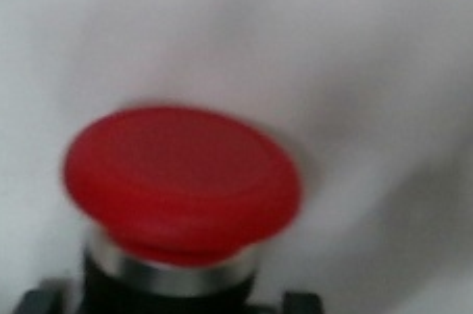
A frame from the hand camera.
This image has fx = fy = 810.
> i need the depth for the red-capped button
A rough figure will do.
Roughly 5 inches.
